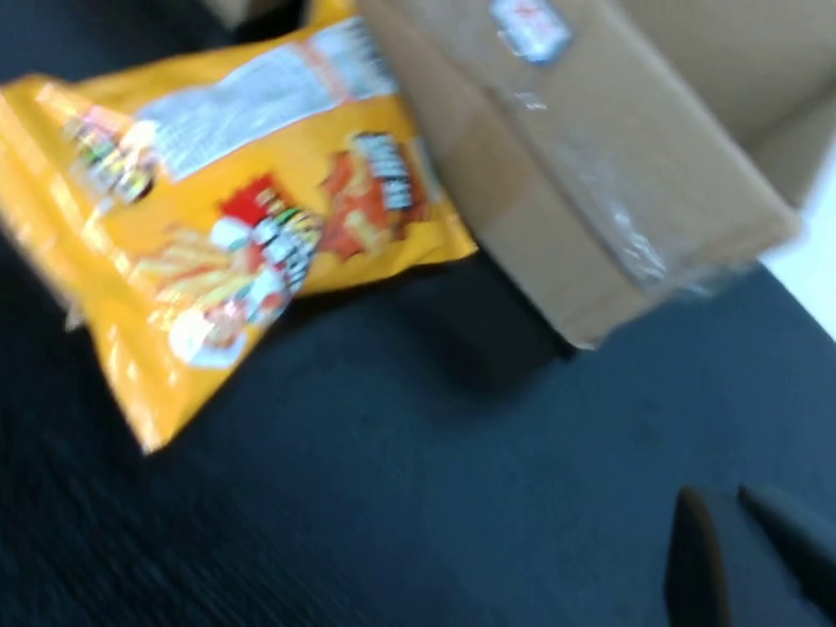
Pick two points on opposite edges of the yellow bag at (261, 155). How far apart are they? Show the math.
Real span ≈ 21.6 cm
Edges: (54, 285), (389, 76)
Apparent span = √((389 - 54)² + (285 - 76)²) = 395 px
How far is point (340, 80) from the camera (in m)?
0.428
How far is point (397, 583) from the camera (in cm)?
41.9
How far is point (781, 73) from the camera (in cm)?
50.9
